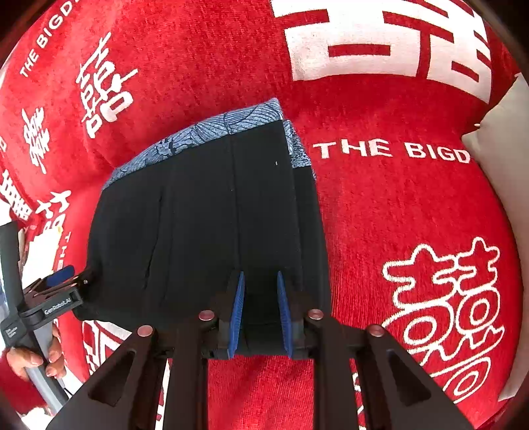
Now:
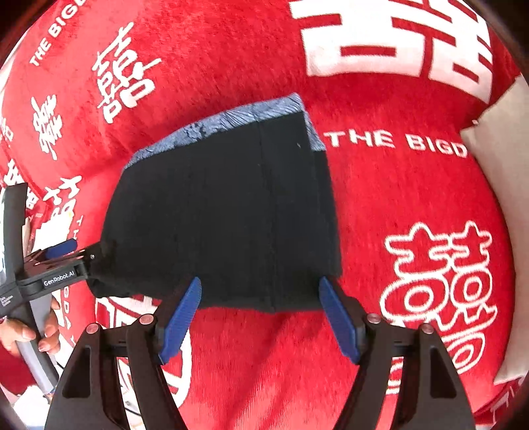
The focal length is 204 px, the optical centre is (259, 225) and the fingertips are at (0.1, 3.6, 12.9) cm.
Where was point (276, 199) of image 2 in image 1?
[239, 227]
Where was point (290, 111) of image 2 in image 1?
[266, 121]
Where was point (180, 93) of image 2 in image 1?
[158, 105]
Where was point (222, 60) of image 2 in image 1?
[199, 67]
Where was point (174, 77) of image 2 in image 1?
[151, 89]
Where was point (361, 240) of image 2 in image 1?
[355, 268]
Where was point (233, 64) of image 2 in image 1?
[212, 71]
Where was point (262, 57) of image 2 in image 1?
[242, 62]
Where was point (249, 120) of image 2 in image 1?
[221, 133]
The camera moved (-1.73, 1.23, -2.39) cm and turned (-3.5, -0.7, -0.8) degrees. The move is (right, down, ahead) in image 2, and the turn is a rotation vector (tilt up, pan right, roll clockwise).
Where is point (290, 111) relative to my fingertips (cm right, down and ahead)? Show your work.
Match in image 1: (266, 121)
Lens distortion: too large to triangulate
Depth by eye ≈ 16.1 cm
Right of the camera ≈ 2.7 cm
Down from the camera ≈ -10.2 cm
From the fingertips = (right, down, depth) - fingertips = (2.7, -10.2, 16.1) - (0.1, 3.6, 12.9) = (2.6, -13.8, 3.2) cm
Would the fingertips close on that exact spot? no
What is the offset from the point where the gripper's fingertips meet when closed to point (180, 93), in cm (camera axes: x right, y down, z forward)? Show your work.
Match in image 1: (158, 105)
Lens distortion: too large to triangulate
Depth by eye ≈ 22.5 cm
Right of the camera ≈ -11.1 cm
Down from the camera ≈ -18.5 cm
From the fingertips = (right, down, depth) - fingertips = (-11.1, -18.5, 22.5) - (0.1, 3.6, 12.9) = (-11.2, -22.1, 9.6) cm
Would the fingertips close on that exact spot? no
